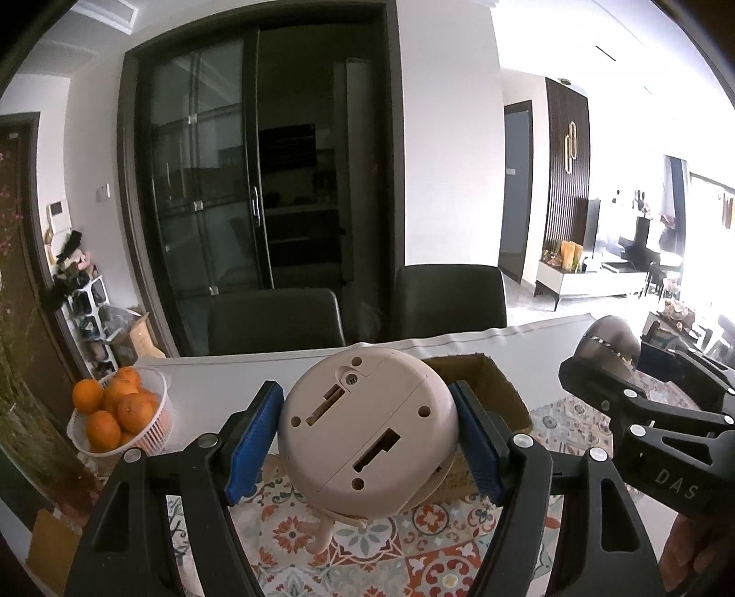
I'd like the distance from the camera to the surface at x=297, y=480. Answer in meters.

About 0.09 m.

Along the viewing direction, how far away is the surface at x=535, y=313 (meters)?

About 2.30 m.

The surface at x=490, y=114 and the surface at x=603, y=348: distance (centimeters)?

About 163 cm.

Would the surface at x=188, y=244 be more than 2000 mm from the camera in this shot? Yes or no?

No.

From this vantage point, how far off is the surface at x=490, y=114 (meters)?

About 1.15 m.

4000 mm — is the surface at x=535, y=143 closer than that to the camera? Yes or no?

Yes.

